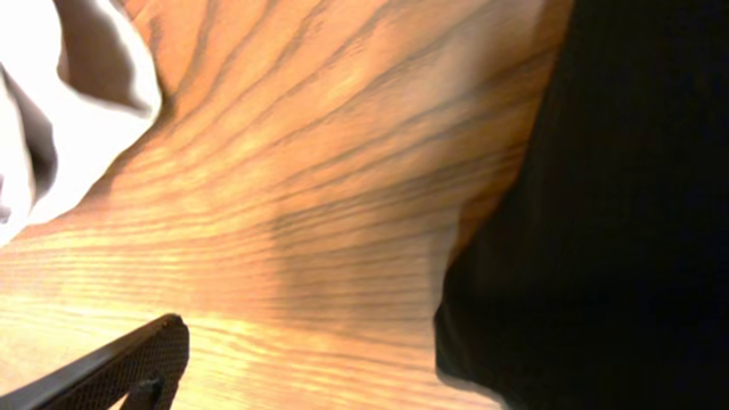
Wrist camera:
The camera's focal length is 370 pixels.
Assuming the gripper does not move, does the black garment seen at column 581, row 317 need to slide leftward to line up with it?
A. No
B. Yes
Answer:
B. Yes
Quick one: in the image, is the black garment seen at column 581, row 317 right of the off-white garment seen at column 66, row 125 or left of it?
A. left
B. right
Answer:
B. right
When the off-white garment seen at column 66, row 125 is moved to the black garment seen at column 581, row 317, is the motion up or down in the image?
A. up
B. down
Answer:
B. down
